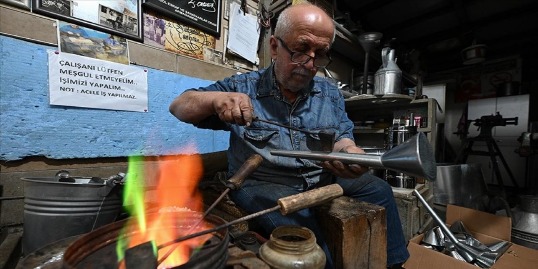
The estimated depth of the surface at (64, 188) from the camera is 22.5 inches.
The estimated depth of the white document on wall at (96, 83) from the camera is 31.4 inches.
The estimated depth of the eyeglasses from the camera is 29.1 inches.
